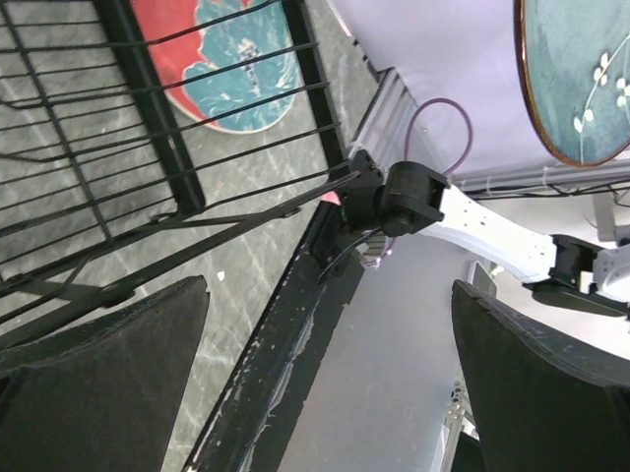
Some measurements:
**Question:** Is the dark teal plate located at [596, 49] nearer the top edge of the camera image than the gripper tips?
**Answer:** Yes.

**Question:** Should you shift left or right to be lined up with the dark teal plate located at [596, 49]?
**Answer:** Right.

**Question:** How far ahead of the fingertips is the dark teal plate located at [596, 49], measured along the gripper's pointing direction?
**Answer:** Approx. 15.5 cm.

